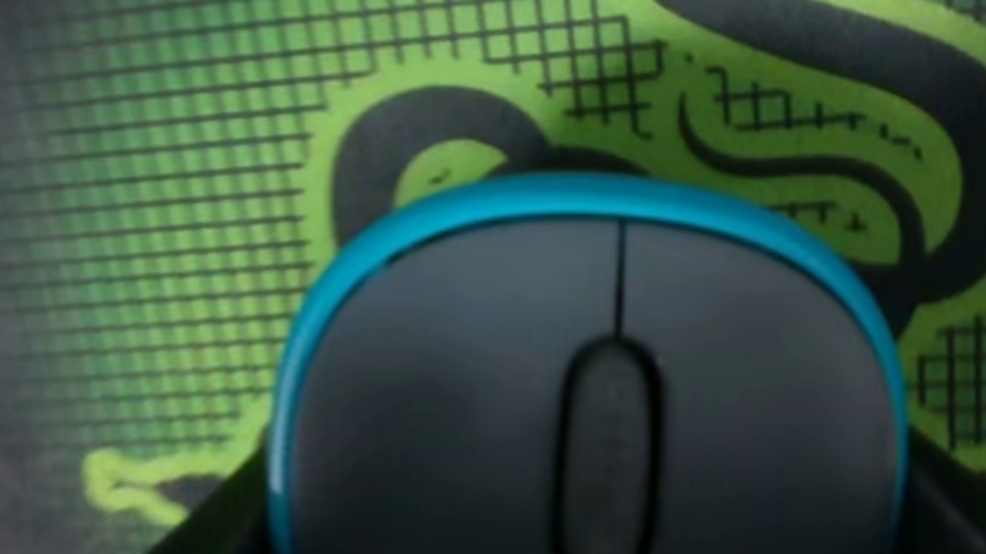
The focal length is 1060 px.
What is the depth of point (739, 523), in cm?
8.6
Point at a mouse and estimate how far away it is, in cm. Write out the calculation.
Location: (590, 421)
Opposite edges: (274, 418), (906, 418)
Apparent span = 906 - 274 = 632 px
True span: about 5.3 cm
Depth = focal length * true span / apparent span = 1060 * 5.3 / 632 = 8.9 cm
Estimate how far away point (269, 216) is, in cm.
14.3
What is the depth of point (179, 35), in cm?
13.8
